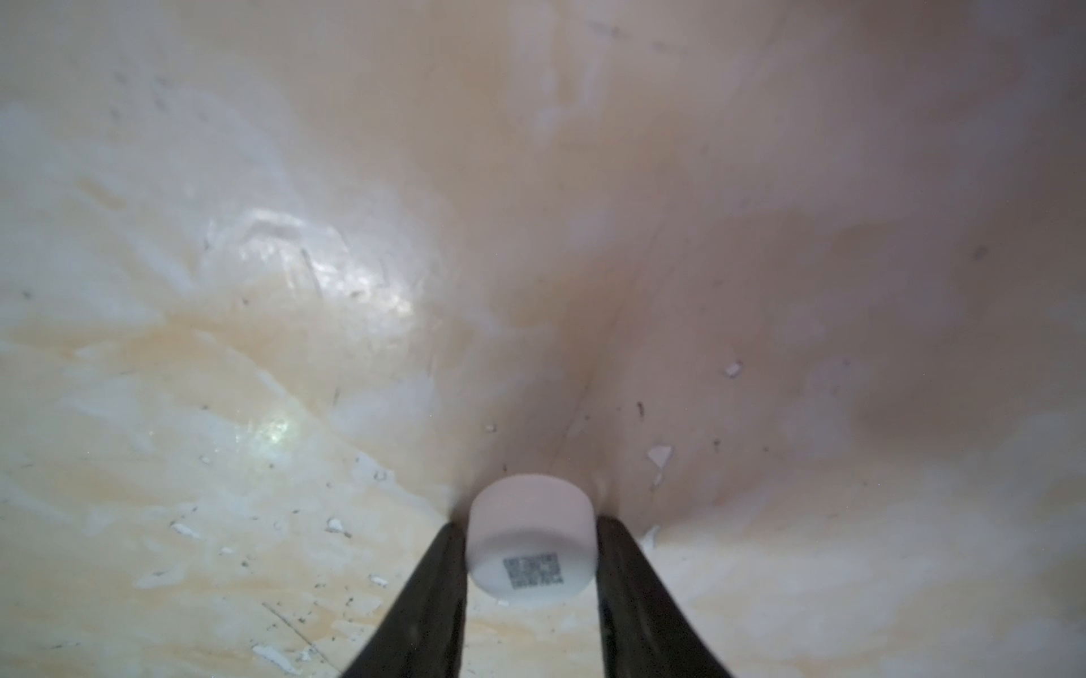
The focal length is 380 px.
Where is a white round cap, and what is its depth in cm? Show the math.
Pixel: (529, 554)
Opposite edges: (466, 540), (596, 535)
Size in the image = sqrt((596 - 466)**2 + (540 - 535)**2) = 130 px
Physical size ~ 2.8 cm
Distance from the camera = focal length * physical size / size in the image = 380 * 2.8 / 130 = 8.2 cm
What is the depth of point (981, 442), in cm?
7.8
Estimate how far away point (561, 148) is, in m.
0.05
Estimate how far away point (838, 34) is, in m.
0.05
